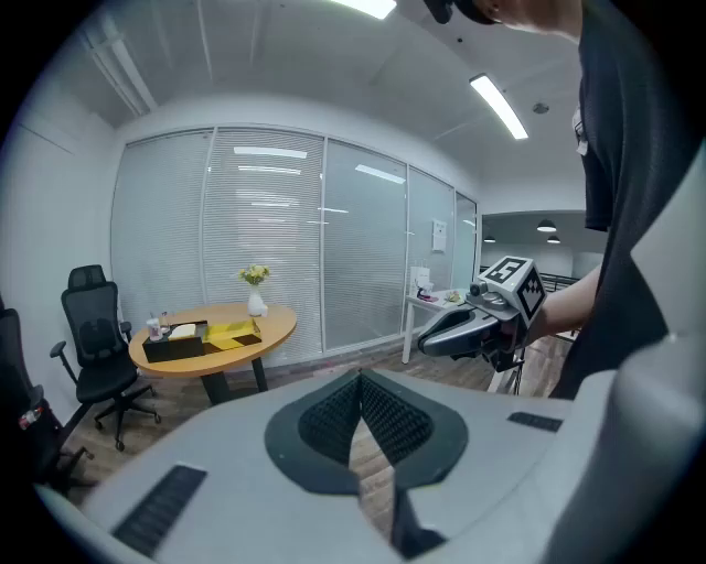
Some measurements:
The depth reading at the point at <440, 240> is 2.37 meters.
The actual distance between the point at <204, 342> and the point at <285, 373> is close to 1.21 meters.
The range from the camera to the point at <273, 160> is 1.25 meters.
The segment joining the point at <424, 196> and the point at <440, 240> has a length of 0.72 meters.
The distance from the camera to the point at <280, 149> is 1.26 meters.
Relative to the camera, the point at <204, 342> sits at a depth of 0.50 meters.
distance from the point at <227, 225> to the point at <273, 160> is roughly 0.73 meters
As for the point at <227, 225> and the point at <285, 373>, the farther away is the point at <285, 373>.
